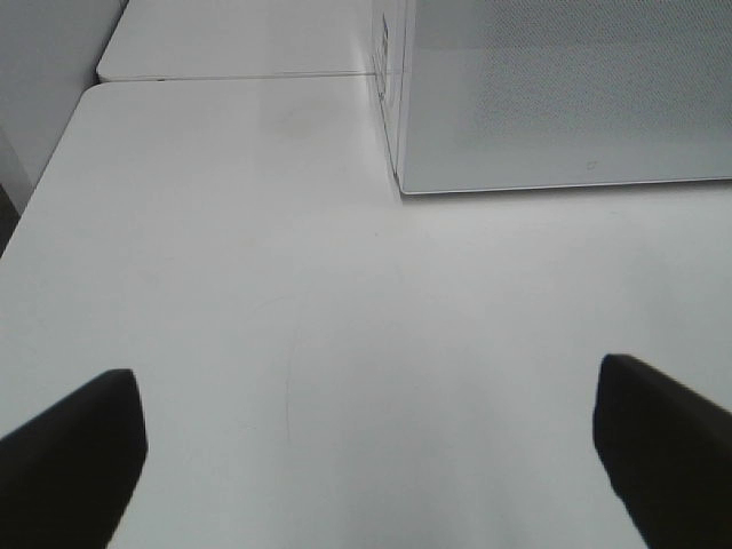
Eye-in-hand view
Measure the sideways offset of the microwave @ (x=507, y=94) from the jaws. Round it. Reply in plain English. Just about 12 centimeters to the right.
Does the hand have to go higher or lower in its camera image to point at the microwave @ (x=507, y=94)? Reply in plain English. Up.
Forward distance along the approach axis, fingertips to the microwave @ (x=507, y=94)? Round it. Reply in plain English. About 38 centimeters, forward only.
